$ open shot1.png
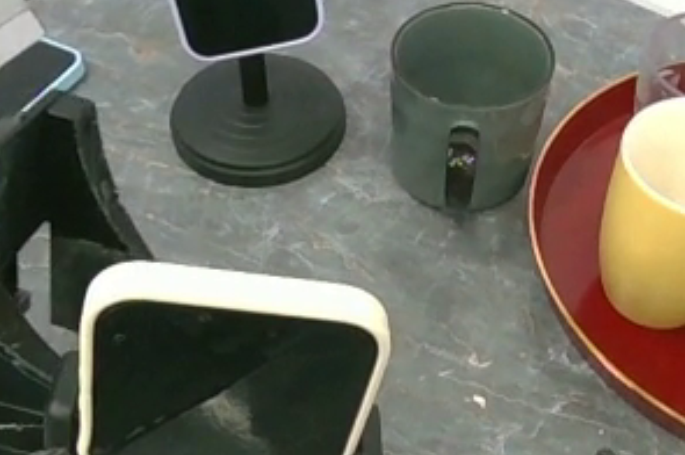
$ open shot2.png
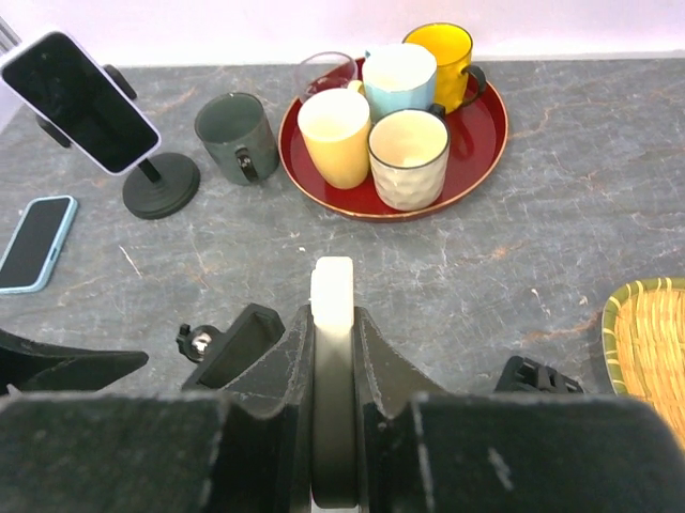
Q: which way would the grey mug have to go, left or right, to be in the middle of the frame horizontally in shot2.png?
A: Right.
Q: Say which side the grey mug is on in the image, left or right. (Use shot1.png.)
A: Right.
